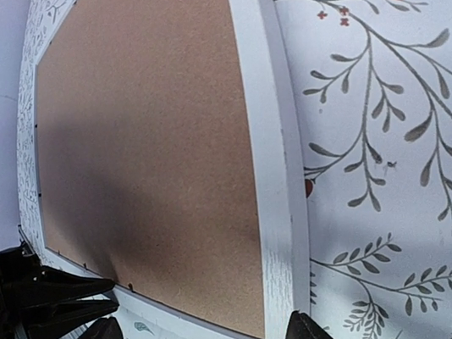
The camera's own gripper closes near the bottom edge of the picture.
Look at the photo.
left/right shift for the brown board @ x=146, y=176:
3 cm left
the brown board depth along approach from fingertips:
10 cm
